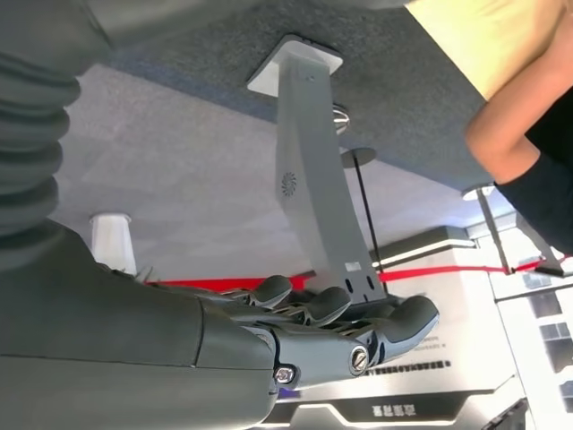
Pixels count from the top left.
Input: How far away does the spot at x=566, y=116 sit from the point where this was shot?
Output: approximately 73.5 centimetres
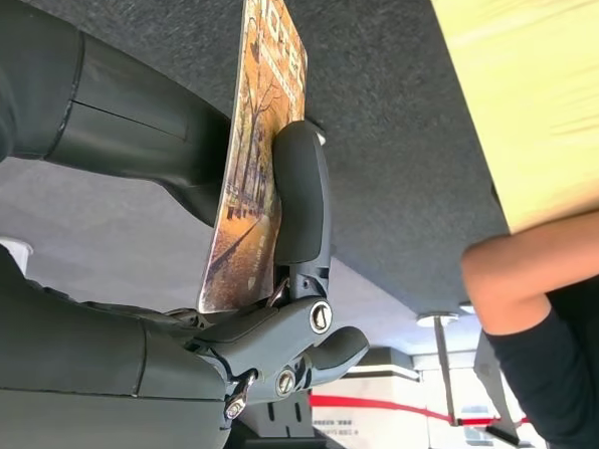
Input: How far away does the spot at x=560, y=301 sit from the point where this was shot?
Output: approximately 75.9 centimetres
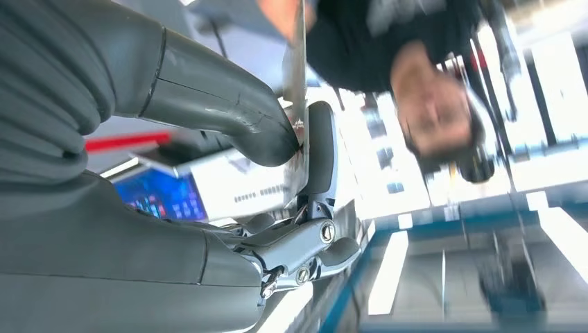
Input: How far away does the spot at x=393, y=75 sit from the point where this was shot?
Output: approximately 81.1 centimetres
